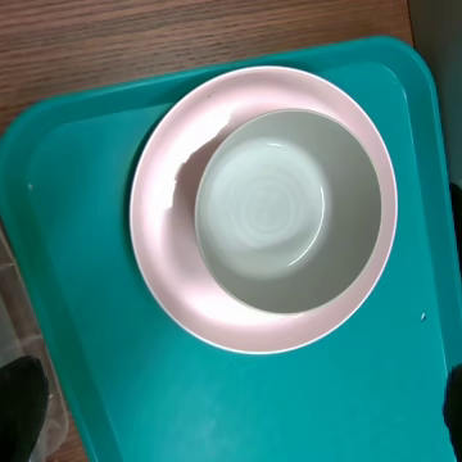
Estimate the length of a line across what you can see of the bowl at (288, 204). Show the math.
True size ≈ 12.3 cm
Edge pixels: (288, 111), (288, 313)
Apparent size = 313 − 111 = 202 px
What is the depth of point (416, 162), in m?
0.33
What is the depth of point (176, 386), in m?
0.29
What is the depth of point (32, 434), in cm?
9.1
